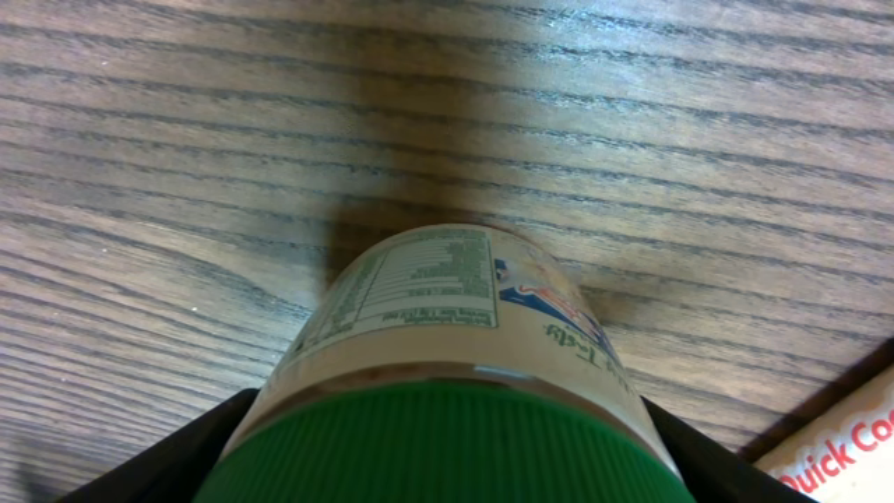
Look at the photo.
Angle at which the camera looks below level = 70°
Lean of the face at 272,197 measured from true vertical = 90°
